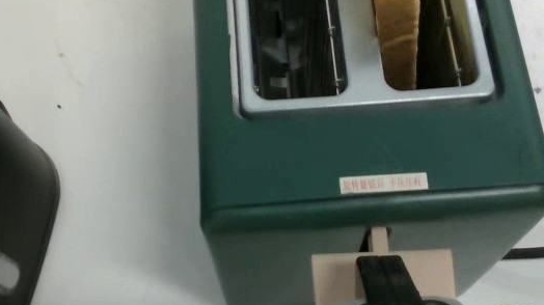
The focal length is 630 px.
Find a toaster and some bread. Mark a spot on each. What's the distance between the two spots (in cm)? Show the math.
Toaster: pixel (361, 177), depth ≈ 21.5 cm
Bread: pixel (395, 23), depth ≈ 23.2 cm
Gap in the image plane ≈ 6.0 cm
Depth gap = 23.2 − 21.5 = 1.7 cm
Straight-line distance = √(gap in the image plane² + depth gap²) = √(6.0² + 1.7²) = 6.2 cm
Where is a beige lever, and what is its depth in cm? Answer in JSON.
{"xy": [424, 277], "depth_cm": 22.4}
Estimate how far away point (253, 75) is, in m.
0.231
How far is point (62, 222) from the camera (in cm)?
37.9
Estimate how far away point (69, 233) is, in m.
0.376
